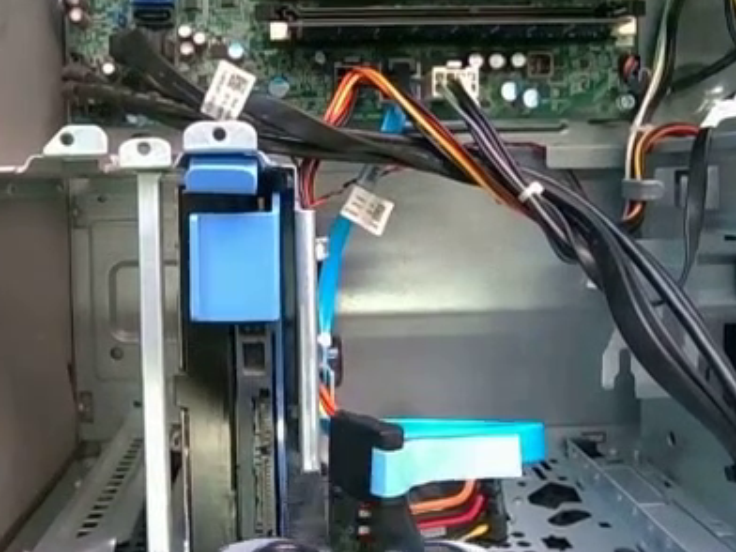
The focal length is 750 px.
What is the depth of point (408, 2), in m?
0.311
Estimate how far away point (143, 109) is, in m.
0.261
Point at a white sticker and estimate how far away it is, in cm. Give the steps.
Location: (365, 209)
Endpoints: (345, 199), (387, 220)
Size in the image = √((387 − 345)² + (220 − 199)²) = 47 px
Actual size ≈ 1.8 cm
Depth = focal length × actual size / size in the image = 750 × 1.8 / 47 = 28.7 cm
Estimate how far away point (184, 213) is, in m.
0.180
